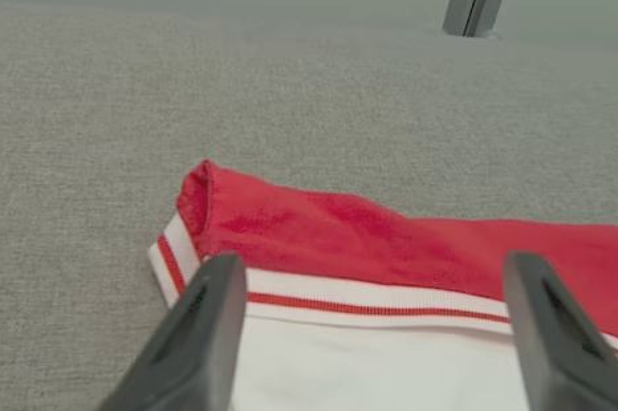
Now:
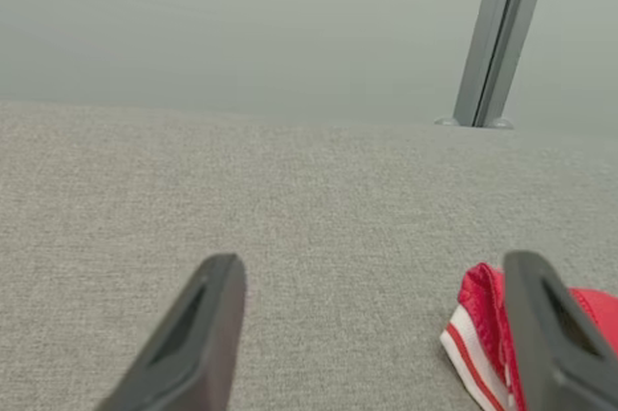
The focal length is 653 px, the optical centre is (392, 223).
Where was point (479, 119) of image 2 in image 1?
[469, 31]
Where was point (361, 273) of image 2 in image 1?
[356, 185]
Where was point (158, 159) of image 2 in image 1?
[137, 62]
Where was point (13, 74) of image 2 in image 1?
out of view
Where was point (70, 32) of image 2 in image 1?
out of view
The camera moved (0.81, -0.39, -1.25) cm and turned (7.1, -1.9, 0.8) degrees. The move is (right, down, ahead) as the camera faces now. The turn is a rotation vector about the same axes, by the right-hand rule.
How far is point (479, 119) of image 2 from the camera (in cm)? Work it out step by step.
Match in image 1: (469, 31)
Lens distortion: small
Corrected for the turn = (469, 31) rotated by (-7.1, 1.9, -0.8) degrees = (487, 114)
Parallax in x = 487 - 479 = 8 px, too small to triangulate
Estimated depth: about 81.3 cm
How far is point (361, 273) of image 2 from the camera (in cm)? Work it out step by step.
Match in image 1: (356, 185)
Lens distortion: small
Corrected for the turn = (356, 185) rotated by (-7.1, 1.9, -0.8) degrees = (378, 266)
Parallax in x = 378 - 361 = 17 px
Pixels from centre = 378 - 392 = -14 px
Depth = (focal length * move right - pixels from centre * move ahead) / parallax = (653 * 0.81 - (-14) * (-1.25)) / 17 = (528.93 - 17.5) / 17 = 511.43 / 17 = 30.1 cm
